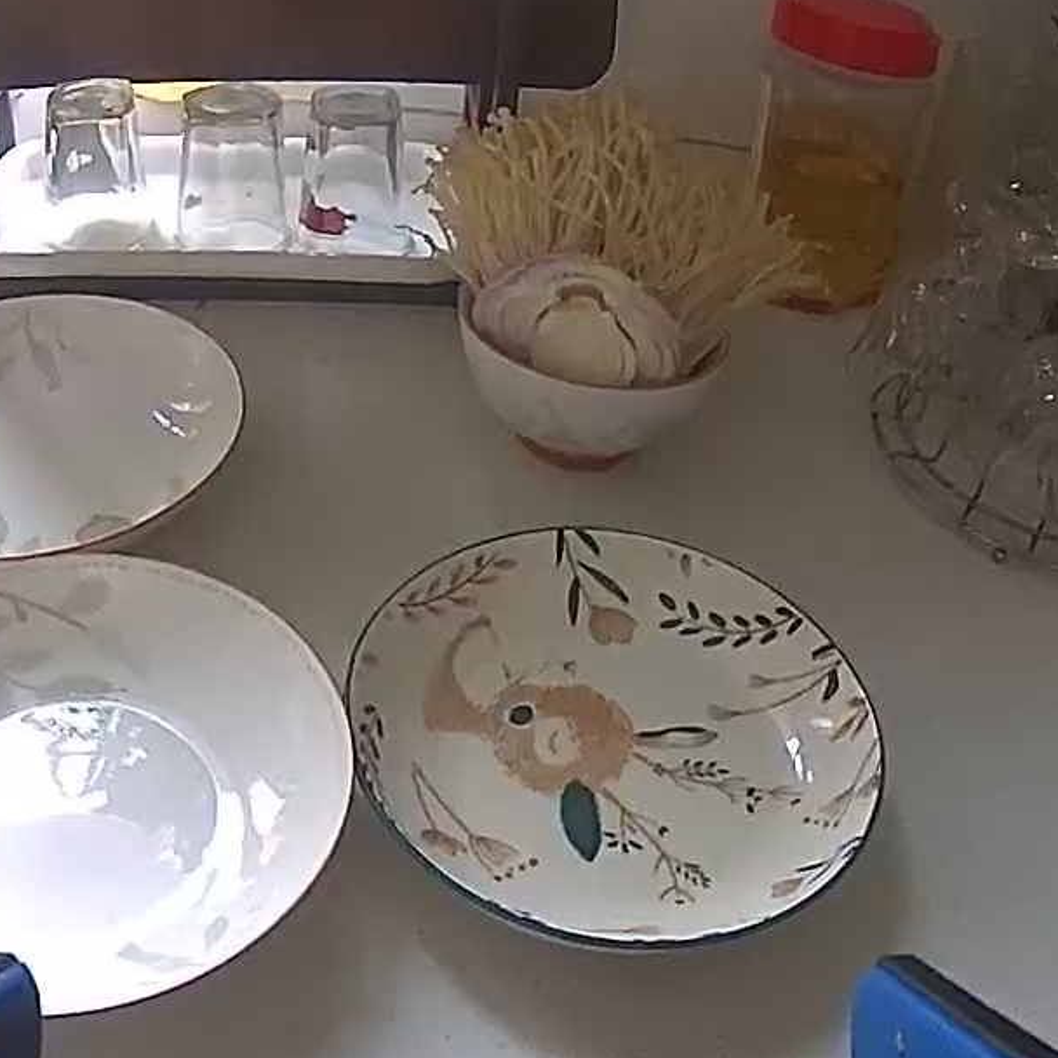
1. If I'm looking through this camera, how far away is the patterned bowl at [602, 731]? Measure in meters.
About 0.459 m
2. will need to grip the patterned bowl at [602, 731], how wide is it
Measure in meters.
About 0.183 m
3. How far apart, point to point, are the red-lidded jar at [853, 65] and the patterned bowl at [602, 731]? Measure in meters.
About 0.395 m
